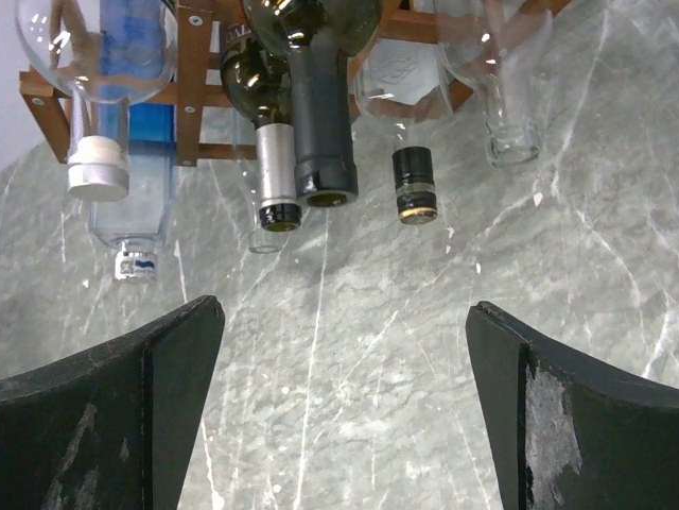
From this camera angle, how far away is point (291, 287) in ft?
1.587

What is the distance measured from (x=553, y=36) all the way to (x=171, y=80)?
1.049 feet

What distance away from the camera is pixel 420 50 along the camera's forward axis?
0.324 metres

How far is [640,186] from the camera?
0.338 metres

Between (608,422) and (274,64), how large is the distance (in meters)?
0.303

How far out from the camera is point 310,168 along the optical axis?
0.694 ft

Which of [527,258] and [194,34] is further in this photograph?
[527,258]

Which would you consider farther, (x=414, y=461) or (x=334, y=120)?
(x=414, y=461)

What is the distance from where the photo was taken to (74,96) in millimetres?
293

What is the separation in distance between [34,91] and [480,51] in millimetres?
309

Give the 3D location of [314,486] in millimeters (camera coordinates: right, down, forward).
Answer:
(-23, 219, 437)

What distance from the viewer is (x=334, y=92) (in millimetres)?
219

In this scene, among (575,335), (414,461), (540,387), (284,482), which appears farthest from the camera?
(284,482)

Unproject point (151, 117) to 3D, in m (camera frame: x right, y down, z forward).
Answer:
(-0.159, -0.116, 0.396)

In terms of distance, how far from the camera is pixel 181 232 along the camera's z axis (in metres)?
0.575

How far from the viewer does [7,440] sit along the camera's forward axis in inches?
2.47

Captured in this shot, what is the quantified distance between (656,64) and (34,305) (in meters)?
0.823

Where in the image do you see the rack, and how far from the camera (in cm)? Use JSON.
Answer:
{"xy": [191, 64], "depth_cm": 31.5}
